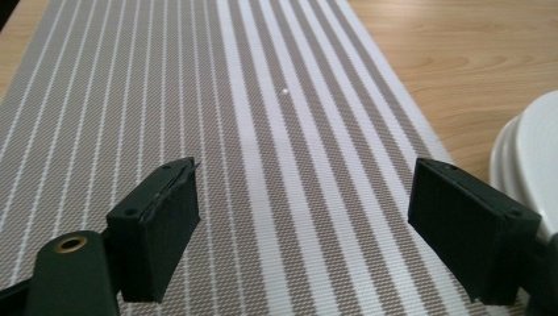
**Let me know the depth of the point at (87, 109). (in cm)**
19.2

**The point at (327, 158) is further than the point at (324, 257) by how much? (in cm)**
3.9

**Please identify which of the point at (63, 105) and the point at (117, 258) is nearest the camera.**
point at (117, 258)

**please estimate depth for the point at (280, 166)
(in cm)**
18.6

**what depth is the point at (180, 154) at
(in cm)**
18.1

